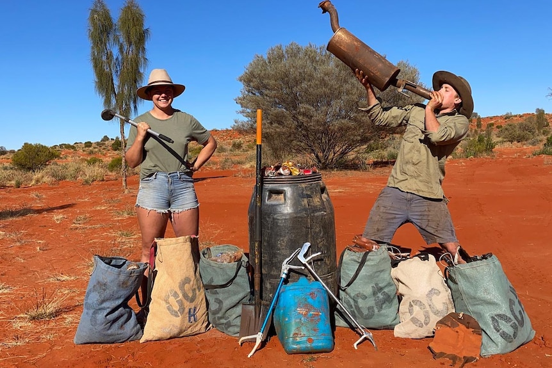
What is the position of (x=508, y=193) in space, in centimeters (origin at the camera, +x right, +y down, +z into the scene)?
(567, 23, 1074)

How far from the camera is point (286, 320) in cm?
322

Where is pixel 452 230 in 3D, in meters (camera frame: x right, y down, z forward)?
(1.57, 0.41, 3.90)

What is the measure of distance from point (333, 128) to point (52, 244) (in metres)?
12.6

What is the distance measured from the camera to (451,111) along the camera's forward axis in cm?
392

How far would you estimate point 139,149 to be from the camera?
3643 millimetres

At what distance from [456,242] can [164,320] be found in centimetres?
258

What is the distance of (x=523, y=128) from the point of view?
119 feet

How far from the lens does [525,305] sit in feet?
13.0

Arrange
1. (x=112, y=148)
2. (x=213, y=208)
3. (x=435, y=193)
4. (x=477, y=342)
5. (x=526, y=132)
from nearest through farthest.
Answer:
(x=477, y=342)
(x=435, y=193)
(x=213, y=208)
(x=526, y=132)
(x=112, y=148)

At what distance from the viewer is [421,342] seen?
342cm

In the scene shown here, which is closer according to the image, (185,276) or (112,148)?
(185,276)

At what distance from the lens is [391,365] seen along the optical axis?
3045 millimetres

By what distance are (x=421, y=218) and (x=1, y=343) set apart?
142 inches

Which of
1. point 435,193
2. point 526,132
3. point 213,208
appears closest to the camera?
point 435,193

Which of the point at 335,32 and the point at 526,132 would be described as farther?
the point at 526,132

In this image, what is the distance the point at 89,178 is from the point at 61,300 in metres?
15.1

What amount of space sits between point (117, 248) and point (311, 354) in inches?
166

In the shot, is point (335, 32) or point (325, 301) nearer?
point (325, 301)

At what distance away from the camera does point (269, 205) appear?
3.48 meters

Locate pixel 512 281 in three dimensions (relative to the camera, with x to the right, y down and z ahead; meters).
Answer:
(2.49, 1.02, 4.62)

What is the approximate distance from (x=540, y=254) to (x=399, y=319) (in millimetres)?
3034

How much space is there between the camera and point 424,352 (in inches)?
127
